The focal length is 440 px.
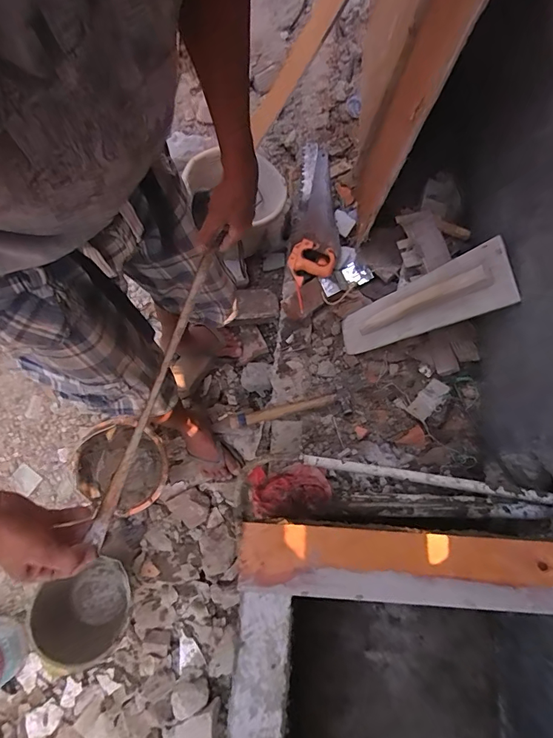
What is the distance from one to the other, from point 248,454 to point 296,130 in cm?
112.6

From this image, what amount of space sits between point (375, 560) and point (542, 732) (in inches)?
18.78

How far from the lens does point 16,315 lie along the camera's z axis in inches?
21.93

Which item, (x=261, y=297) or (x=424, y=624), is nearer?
(x=424, y=624)

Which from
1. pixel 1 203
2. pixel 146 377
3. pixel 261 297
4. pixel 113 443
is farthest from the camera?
pixel 261 297

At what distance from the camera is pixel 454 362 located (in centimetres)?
117.4

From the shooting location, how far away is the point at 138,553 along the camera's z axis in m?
1.243

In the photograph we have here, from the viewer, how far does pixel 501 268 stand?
3.274 ft

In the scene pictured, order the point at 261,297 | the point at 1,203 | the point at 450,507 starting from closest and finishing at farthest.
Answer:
the point at 1,203, the point at 450,507, the point at 261,297

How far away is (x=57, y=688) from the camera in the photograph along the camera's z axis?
1.161 meters

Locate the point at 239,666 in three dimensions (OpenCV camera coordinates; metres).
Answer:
(-0.053, 0.432, 0.645)

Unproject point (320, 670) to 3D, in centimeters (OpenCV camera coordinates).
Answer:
(9.6, 66.0, 97.0)

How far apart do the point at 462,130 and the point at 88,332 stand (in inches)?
44.55

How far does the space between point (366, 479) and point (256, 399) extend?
0.432 meters

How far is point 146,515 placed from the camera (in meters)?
1.268

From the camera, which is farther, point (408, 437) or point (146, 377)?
point (408, 437)

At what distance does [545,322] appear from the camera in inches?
35.17

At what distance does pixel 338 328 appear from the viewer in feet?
4.286

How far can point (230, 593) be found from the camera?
123.3cm

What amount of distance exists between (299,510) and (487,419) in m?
0.518

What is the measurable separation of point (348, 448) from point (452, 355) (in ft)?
1.213

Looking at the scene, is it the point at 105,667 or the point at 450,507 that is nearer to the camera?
the point at 450,507

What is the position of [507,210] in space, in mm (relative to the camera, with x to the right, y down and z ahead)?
(546, -374, 1045)
